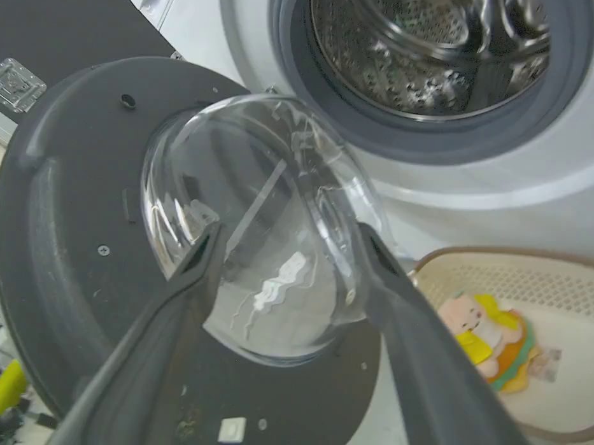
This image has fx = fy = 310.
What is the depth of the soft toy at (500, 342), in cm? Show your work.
True size ~ 16.2 cm
Edge pixels: (461, 293), (526, 376)
Size in pixels = sqrt((526 - 461)**2 + (376 - 293)**2) = 105 px
Distance = focal length * true size / size in pixels = 310 * 16.2 / 105 = 47.8 cm
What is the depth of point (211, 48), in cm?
47.1
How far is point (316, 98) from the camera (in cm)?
48.0
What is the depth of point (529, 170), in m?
0.374
